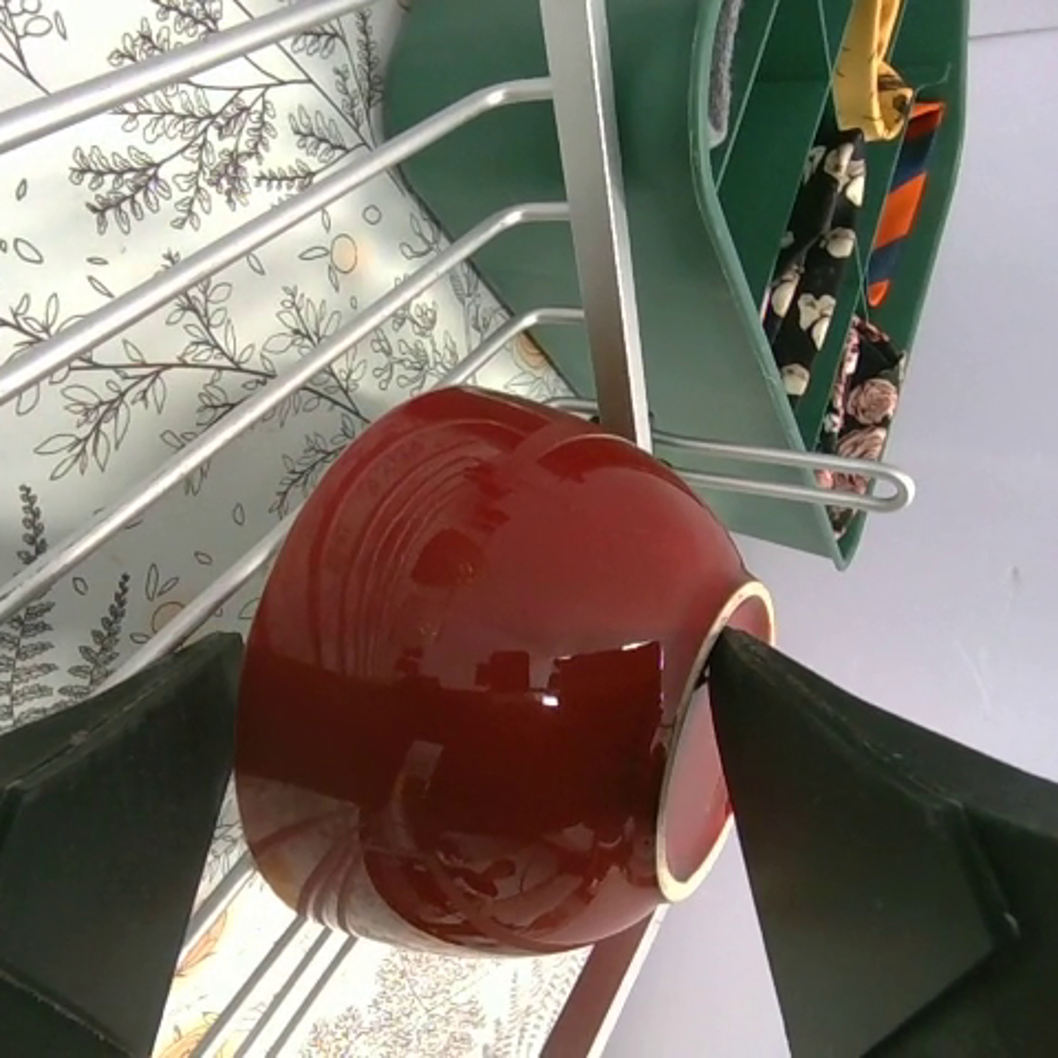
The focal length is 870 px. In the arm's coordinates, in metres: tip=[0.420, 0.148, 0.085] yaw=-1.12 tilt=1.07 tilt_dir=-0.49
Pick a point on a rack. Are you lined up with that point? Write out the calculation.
Rack: pixel (565, 93)
Spot straight below the gripper: (473, 650)
Offset right in the picture ≈ 0.039 m
Offset up in the picture ≈ 0.091 m
Picture right, in the arm's axes = (cos(yaw), sin(yaw)) = (cos(-1.12), sin(-1.12)) = (0.436, -0.900)
Picture up, in the arm's axes = (-sin(yaw), cos(yaw)) = (0.900, 0.436)
Move = offset right · picture right + offset up · picture up = 0.039 · (0.436, -0.900) + 0.091 · (0.900, 0.436) = (0.099, 0.005) m
Goal = tip + move = (0.420, 0.148) + (0.099, 0.005) = (0.519, 0.153) m
Length of the move = √(0.099² + 0.005²) = 0.099 m
Lined up (within 0.02 m)? 0.099 ≥ 0.02, so no
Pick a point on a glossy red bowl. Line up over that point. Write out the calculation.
Glossy red bowl: pixel (477, 765)
Spot straight below the gripper: (473, 650)
Offset right in the picture ≈ -0.029 m
Offset up in the picture ≈ 0.001 m
Picture right, in the arm's axes = (cos(yaw), sin(yaw)) = (cos(-1.12), sin(-1.12)) = (0.436, -0.900)
Picture up, in the arm's axes = (-sin(yaw), cos(yaw)) = (0.900, 0.436)
Move = offset right · picture right + offset up · picture up = -0.029 · (0.436, -0.900) + 0.001 · (0.900, 0.436) = (-0.012, 0.027) m
Goal = tip + move = (0.420, 0.148) + (-0.012, 0.027) = (0.408, 0.175) m
Length of the move = √((-0.012)² + 0.027²) = 0.030 m
Lined up to begin with (within 0.02 m)? 0.030 ≥ 0.02, so no
